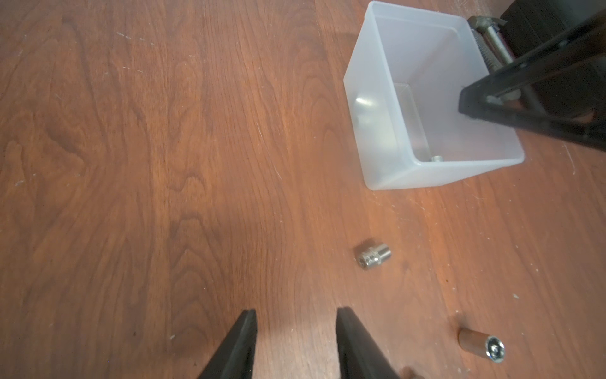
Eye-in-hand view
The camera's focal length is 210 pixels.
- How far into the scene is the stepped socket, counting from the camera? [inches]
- 7.1 inches
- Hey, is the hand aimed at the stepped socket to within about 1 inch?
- nope
